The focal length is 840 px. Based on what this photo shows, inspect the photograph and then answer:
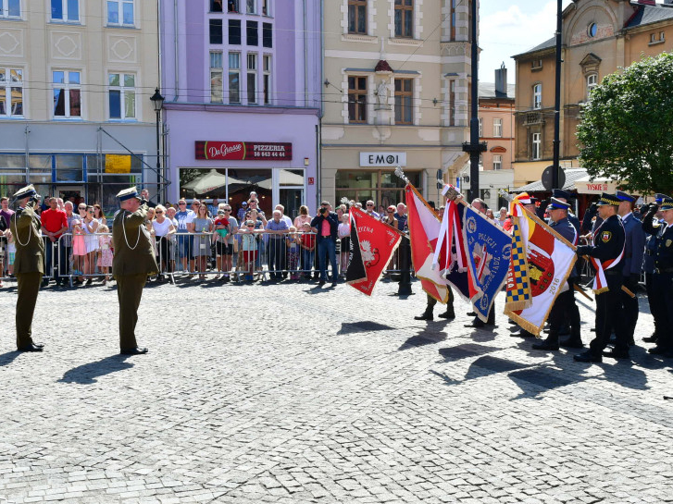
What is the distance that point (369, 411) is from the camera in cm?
753

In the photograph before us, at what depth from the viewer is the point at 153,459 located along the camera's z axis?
6.19m

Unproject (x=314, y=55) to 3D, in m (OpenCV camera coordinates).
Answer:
(-0.95, -8.40, 36.05)

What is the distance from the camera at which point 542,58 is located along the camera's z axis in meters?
52.7

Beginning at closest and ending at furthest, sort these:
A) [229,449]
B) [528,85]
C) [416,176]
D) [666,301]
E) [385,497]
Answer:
[385,497] < [229,449] < [666,301] < [416,176] < [528,85]

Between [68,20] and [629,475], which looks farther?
[68,20]

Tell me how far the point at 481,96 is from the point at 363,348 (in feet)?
191

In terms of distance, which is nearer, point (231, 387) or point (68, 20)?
point (231, 387)

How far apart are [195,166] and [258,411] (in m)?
27.4

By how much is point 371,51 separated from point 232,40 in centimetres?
629

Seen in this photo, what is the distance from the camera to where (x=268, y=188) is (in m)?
35.1

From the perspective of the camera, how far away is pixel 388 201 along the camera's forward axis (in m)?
37.5

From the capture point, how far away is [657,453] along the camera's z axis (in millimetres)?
6308

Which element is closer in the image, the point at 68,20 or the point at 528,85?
the point at 68,20

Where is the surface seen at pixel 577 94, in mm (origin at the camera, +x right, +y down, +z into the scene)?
(14133, -9243, 49386)

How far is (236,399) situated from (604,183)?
793 inches

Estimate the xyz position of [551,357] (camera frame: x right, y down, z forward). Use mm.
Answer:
(2619, 1286, 10300)

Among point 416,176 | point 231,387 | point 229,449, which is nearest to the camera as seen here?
point 229,449

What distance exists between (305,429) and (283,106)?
2948 centimetres

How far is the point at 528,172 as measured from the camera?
5364 cm

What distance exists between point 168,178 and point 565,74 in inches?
1077

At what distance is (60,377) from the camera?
898 cm

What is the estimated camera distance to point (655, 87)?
22.7 m
